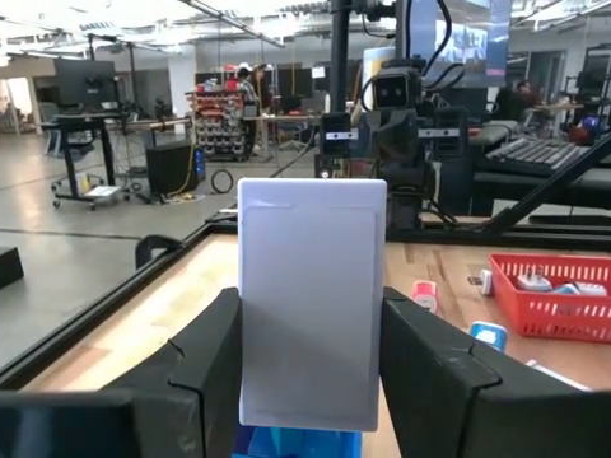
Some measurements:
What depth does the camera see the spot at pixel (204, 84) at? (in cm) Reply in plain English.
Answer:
The spot at pixel (204, 84) appears at a camera distance of 479.6 centimeters.
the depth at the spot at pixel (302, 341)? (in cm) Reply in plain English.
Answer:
The distance between the lens and the spot at pixel (302, 341) is 10.3 centimeters.
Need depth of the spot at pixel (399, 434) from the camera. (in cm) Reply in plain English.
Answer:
The range from the camera to the spot at pixel (399, 434) is 8.7 centimeters.
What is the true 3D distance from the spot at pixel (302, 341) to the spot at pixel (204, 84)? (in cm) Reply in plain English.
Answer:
The segment joining the spot at pixel (302, 341) and the spot at pixel (204, 84) has a length of 514.6 centimeters.
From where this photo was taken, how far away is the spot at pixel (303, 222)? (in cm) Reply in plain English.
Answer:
The camera is separated from the spot at pixel (303, 222) by 10.2 centimeters.
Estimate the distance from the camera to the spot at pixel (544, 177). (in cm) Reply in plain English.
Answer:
Measured from the camera, the spot at pixel (544, 177) is 91.4 centimeters away.
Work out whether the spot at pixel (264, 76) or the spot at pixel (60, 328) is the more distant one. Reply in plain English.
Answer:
Between the spot at pixel (264, 76) and the spot at pixel (60, 328), the one lying at greater depth is the spot at pixel (264, 76).
